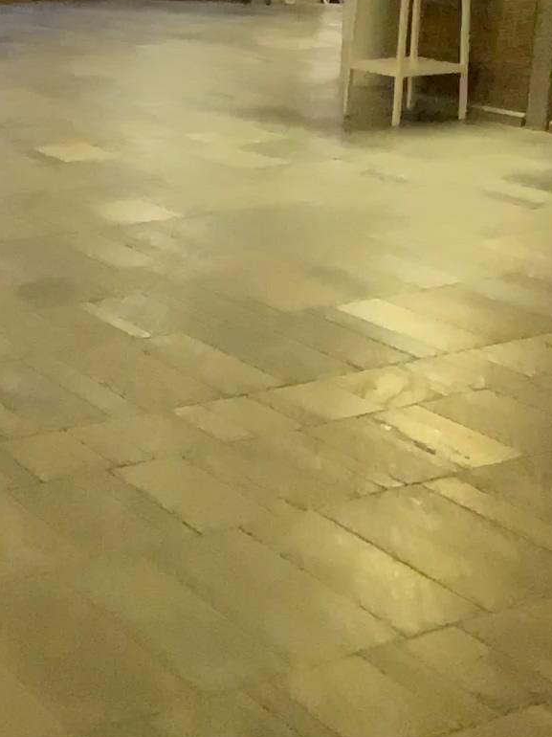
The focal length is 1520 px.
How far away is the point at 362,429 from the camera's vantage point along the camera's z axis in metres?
3.92

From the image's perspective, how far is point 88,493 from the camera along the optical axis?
11.3 feet

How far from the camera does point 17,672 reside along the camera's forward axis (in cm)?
267

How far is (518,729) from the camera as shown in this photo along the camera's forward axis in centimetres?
255

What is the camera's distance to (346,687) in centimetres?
266

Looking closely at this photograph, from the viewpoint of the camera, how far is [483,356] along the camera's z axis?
14.9ft

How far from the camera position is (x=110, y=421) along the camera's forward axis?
12.9 ft

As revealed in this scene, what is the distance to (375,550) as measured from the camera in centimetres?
321
